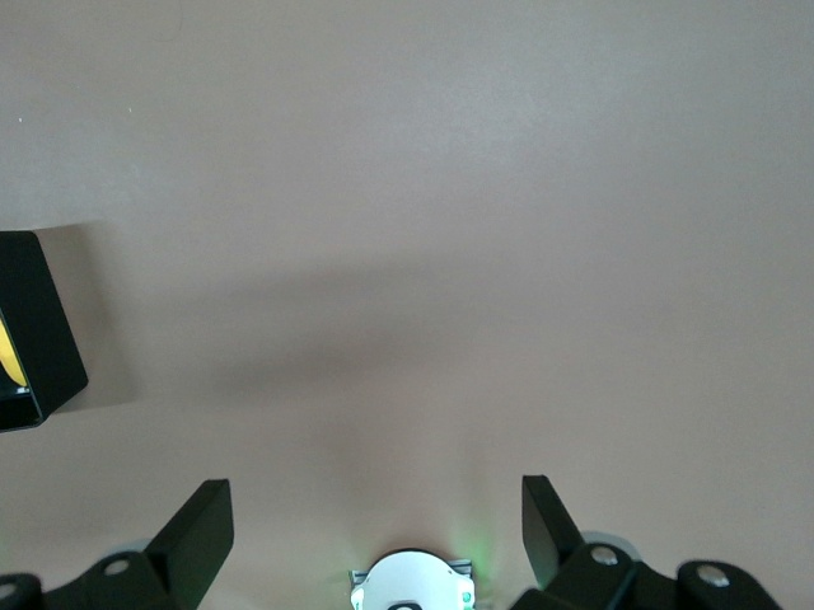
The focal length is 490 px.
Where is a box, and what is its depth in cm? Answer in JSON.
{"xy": [38, 331], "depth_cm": 60.0}
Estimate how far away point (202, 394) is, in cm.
69.1
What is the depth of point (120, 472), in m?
0.727
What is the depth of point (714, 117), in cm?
58.0
